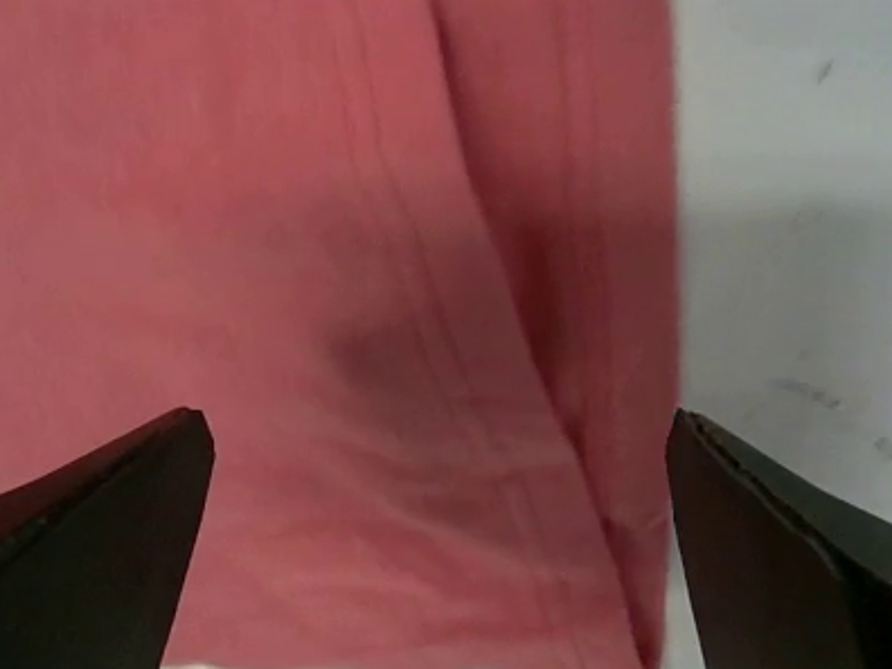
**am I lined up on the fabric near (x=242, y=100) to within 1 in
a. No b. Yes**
a

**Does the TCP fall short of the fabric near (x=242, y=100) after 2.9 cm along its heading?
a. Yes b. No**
a

